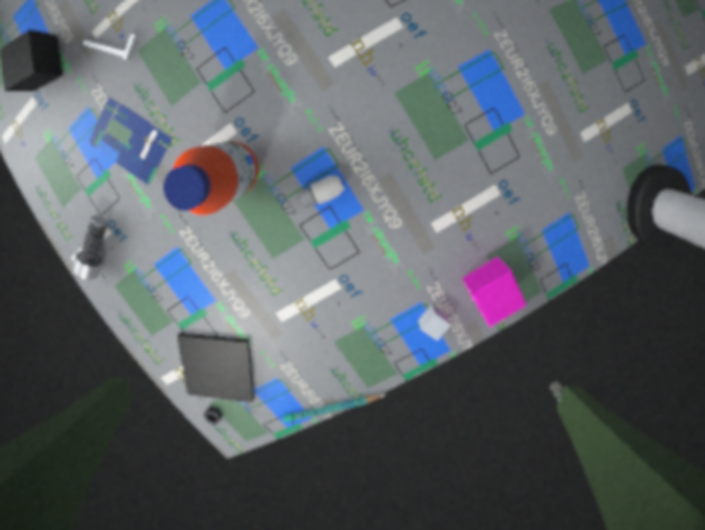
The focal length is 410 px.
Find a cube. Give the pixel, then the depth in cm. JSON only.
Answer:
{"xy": [494, 290], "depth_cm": 34.3}

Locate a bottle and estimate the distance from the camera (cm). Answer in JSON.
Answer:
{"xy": [210, 176], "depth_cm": 25.8}

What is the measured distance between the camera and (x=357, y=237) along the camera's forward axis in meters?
0.370

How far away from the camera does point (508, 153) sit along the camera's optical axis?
1.121 feet

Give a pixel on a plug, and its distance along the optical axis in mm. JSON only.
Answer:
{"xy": [320, 192], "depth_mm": 337}

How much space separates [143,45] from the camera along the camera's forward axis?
307 mm

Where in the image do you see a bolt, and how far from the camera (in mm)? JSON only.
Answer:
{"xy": [88, 255], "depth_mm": 353}

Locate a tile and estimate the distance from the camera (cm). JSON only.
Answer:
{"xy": [217, 365], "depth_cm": 41.0}

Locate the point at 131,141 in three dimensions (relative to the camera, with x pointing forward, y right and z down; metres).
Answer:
(0.337, -0.213, -0.117)

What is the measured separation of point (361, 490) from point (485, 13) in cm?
199.8

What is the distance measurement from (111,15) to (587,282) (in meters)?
1.640

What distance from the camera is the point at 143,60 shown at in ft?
1.022

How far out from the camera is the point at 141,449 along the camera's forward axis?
1742mm

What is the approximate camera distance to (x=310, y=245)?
37.3cm

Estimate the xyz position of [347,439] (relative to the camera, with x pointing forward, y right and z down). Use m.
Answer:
(1.663, -0.020, 0.761)

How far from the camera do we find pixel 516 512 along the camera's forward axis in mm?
1894

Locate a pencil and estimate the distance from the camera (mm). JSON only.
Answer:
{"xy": [331, 408], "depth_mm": 427}

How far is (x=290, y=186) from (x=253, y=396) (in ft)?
0.778

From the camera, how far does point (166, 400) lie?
5.302 feet

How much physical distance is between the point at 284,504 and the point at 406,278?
1953mm
